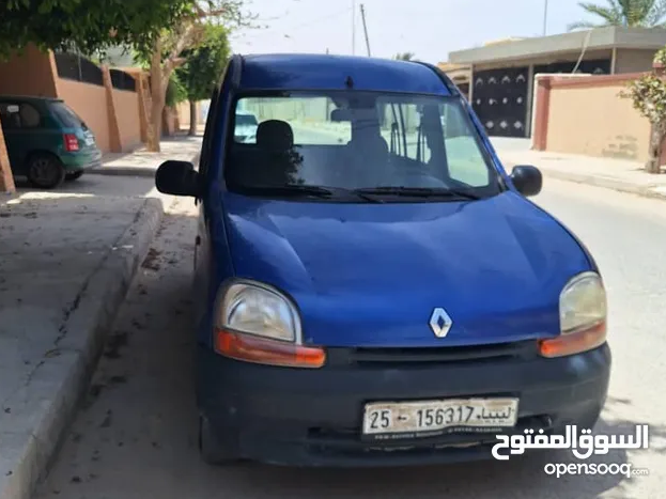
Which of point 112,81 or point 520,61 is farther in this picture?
point 520,61

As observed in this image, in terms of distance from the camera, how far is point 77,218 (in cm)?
905

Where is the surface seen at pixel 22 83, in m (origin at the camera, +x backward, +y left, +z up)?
(-15.40, 6.64, 3.55)

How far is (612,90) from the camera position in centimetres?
2209

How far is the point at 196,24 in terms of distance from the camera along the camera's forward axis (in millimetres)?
19937

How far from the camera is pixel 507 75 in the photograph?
35.6 meters

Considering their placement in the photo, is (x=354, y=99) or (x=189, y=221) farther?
(x=189, y=221)

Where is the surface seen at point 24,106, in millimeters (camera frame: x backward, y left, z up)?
(-12962, 5567, 2581)

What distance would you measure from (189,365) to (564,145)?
892 inches

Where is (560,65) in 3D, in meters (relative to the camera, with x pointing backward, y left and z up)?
(-32.46, -10.26, 8.28)

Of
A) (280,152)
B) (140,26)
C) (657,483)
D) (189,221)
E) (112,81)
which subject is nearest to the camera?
(657,483)

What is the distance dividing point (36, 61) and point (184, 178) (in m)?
13.2

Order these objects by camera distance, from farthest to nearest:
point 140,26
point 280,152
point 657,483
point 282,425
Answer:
point 140,26 > point 280,152 > point 657,483 > point 282,425

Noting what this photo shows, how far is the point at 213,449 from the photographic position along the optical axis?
308cm

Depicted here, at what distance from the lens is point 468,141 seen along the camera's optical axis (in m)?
4.33

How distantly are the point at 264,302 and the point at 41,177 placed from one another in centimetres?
1148

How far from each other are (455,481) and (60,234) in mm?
5852

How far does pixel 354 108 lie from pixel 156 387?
2.05m

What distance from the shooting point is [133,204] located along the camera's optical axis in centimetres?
1049

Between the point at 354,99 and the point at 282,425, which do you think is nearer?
the point at 282,425

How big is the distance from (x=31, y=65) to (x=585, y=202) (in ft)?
38.3

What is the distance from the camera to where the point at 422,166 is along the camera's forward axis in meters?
4.19

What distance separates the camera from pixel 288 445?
9.29 feet
